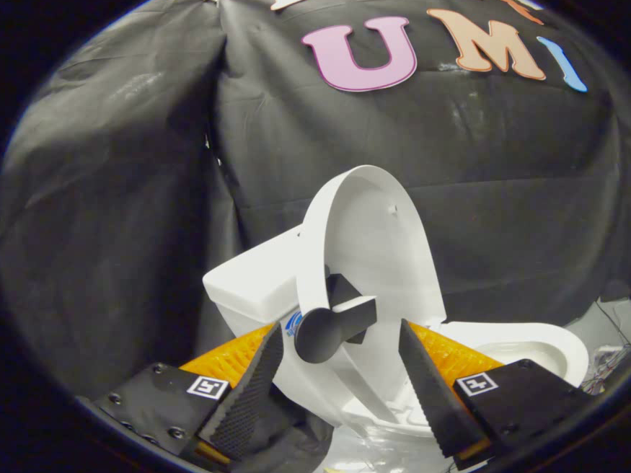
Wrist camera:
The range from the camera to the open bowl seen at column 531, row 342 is 9.8 inches.
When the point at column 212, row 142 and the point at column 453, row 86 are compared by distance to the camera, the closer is the point at column 453, row 86.
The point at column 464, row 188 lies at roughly 20.7 inches from the camera.
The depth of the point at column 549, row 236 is 18.1 inches.
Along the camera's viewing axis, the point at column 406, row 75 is 17.6 inches out.
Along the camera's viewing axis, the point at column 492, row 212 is 20.3 inches out.
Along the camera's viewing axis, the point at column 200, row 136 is 22.8 inches out.
